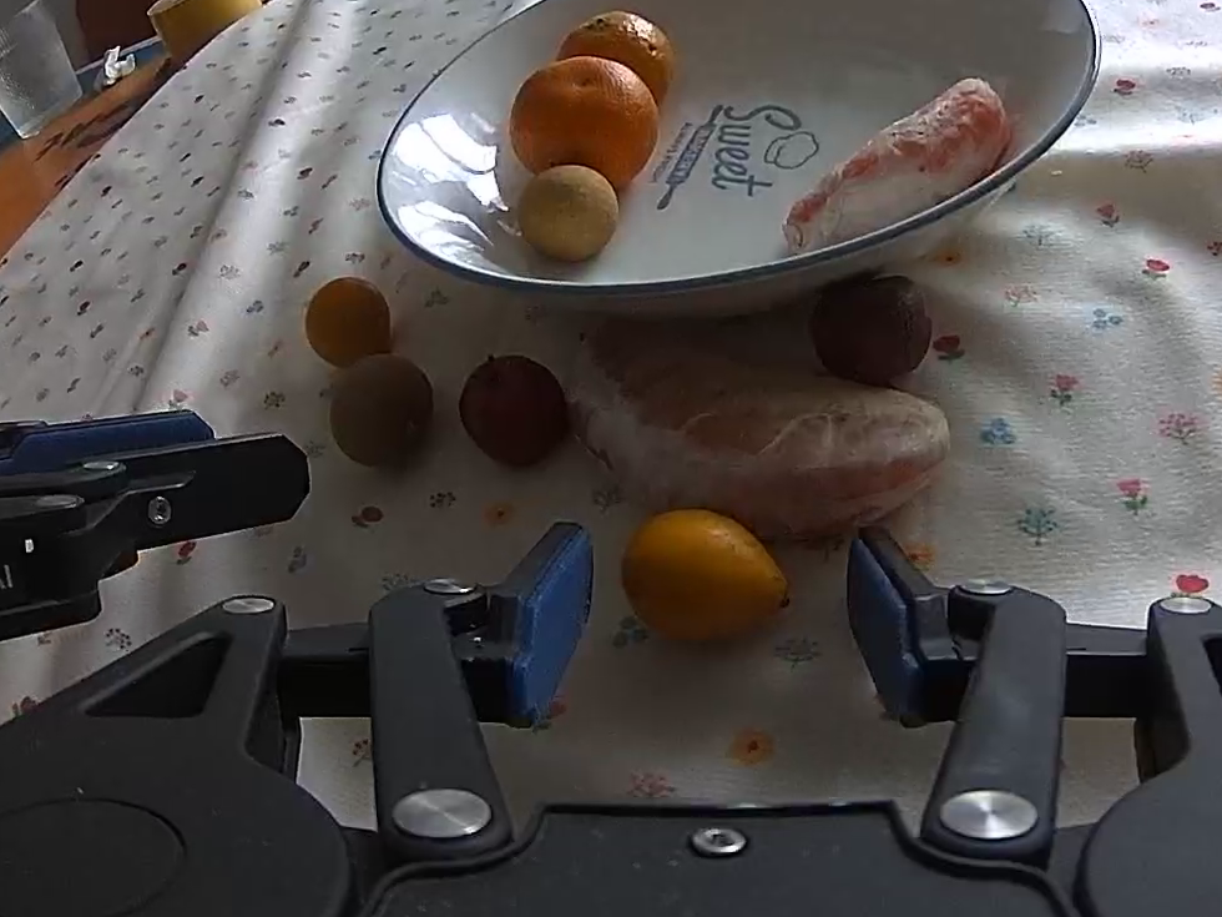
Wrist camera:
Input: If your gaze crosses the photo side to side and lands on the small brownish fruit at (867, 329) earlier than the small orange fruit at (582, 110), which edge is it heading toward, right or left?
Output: left
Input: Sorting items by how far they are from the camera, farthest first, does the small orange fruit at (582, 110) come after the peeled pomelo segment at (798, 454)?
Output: no
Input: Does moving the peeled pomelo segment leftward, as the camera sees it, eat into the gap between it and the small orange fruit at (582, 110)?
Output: yes
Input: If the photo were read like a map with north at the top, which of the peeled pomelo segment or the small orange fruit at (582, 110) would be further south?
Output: the peeled pomelo segment
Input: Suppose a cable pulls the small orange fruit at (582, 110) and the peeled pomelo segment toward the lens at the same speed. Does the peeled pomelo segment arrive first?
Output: yes
